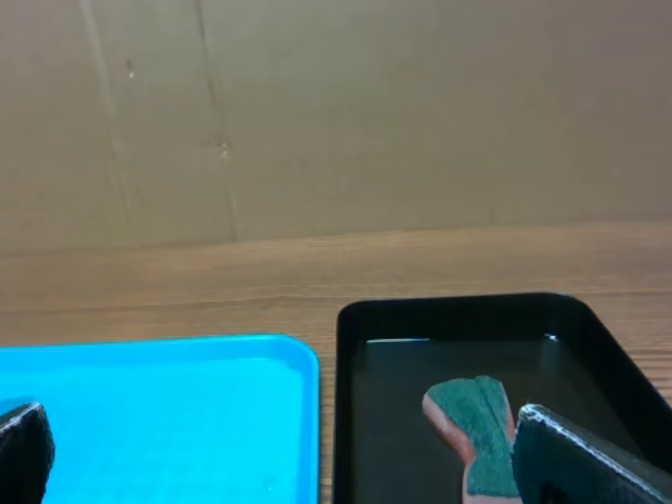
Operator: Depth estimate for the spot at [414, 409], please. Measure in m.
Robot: Depth: 0.342 meters.
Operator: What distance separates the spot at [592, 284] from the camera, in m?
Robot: That's 0.483 meters.
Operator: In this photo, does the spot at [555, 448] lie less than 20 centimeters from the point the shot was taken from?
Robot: yes
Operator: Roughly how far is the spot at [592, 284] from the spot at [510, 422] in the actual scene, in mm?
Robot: ~240 millimeters
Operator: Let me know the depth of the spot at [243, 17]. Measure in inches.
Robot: It's roughly 21.1 inches from the lens.
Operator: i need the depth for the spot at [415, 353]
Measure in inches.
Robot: Approximately 15.7 inches.
